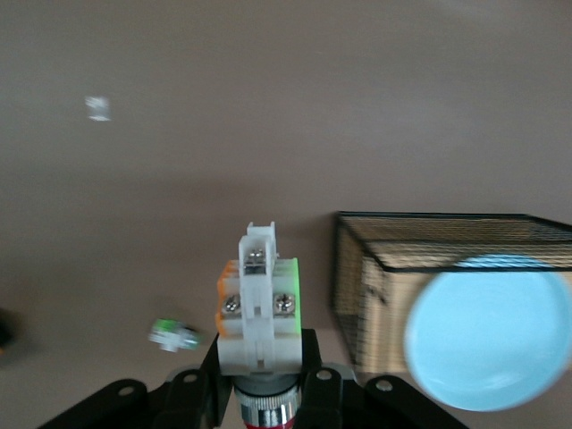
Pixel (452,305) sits 14.8 in from the camera.
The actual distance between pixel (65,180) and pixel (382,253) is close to 17.5 in.
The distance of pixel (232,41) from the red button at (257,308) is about 17.2 in.
